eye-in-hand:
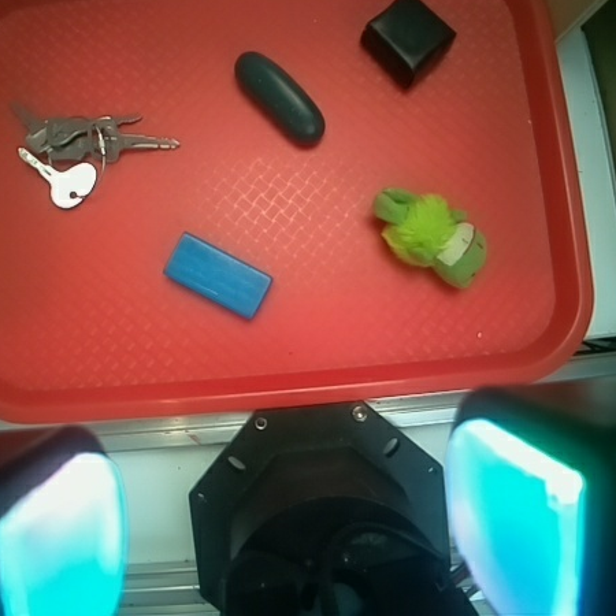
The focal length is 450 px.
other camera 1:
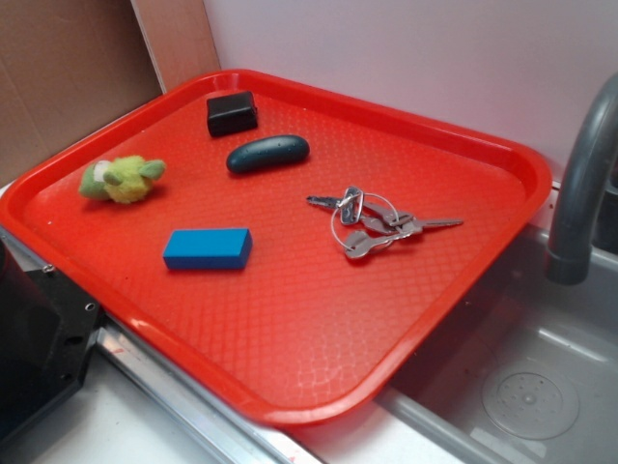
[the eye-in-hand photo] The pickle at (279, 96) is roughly 28 mm across.
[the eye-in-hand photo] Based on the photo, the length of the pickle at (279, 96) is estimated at 76 mm.
